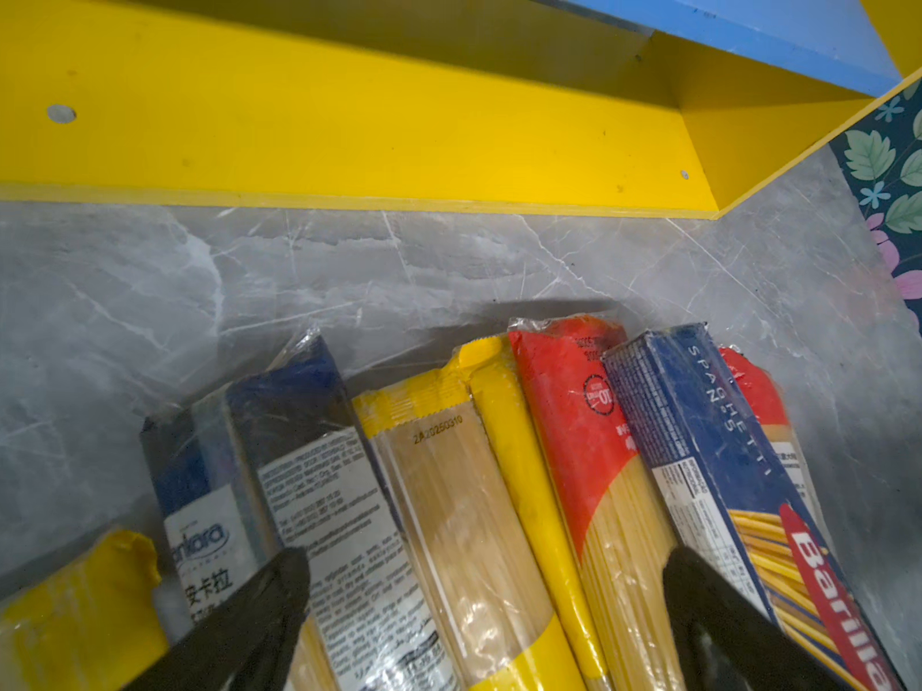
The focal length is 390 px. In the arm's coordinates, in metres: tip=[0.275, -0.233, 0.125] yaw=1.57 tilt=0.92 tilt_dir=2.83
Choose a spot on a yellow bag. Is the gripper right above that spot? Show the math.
Yellow bag: at (450, 514)
Spot straight below the gripper: (415, 550)
Offset right in the picture ≈ 0.016 m
Offset up in the picture ≈ 0.013 m
Picture right, in the arm's axes = (cos(yaw), sin(yaw)) = (cos(1.57), sin(1.57)) = (0.001, 1.000)
Picture up, in the arm's axes = (-sin(yaw), cos(yaw)) = (-1.000, 0.001)
Move = offset right · picture right + offset up · picture up = 0.016 · (0.001, 1.000) + 0.013 · (-1.000, 0.001) = (-0.013, 0.016) m
Goal = tip + move = (0.275, -0.233) + (-0.013, 0.016) = (0.262, -0.217) m
Length of the move = √((-0.013)² + 0.016²) = 0.021 m
Lined up (within 0.02 m)? 0.021 ≥ 0.02, so no
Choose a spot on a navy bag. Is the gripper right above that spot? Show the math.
Navy bag: at (294, 467)
Spot straight below the gripper: (415, 550)
Offset right in the picture ≈ -0.051 m
Offset up in the picture ≈ 0.029 m
Picture right, in the arm's axes = (cos(yaw), sin(yaw)) = (cos(1.57), sin(1.57)) = (0.001, 1.000)
Picture up, in the arm's axes = (-sin(yaw), cos(yaw)) = (-1.000, 0.001)
Move = offset right · picture right + offset up · picture up = -0.051 · (0.001, 1.000) + 0.029 · (-1.000, 0.001) = (-0.029, -0.051) m
Goal = tip + move = (0.275, -0.233) + (-0.029, -0.051) = (0.246, -0.284) m
Length of the move = √((-0.029)² + (-0.051)²) = 0.059 m
Lined up (within 0.02 m)? 0.059 ≥ 0.02, so no
